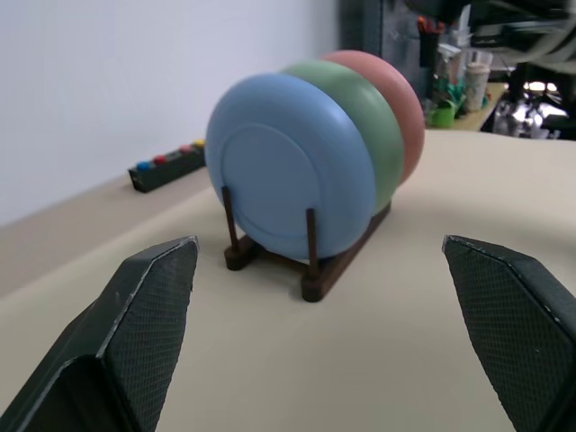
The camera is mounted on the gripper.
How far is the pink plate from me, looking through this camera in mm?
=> 382
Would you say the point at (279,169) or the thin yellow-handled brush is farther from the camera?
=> not in frame
